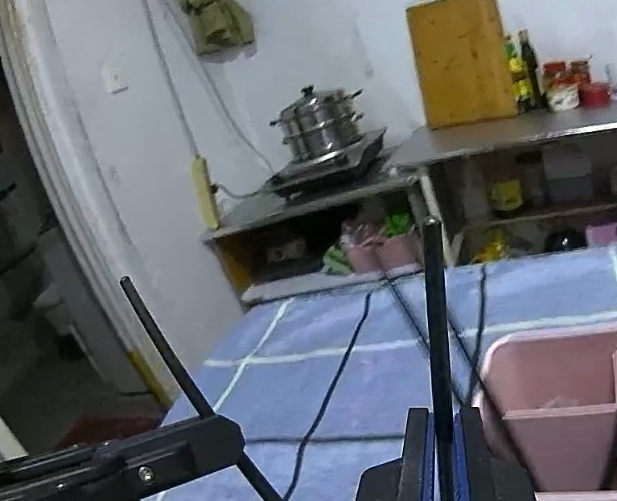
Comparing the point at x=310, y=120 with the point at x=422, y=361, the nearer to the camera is the point at x=422, y=361.
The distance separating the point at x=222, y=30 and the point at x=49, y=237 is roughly 1.1 metres.
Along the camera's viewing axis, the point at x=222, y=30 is 1.7 metres out.
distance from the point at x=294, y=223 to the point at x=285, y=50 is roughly 0.7 metres
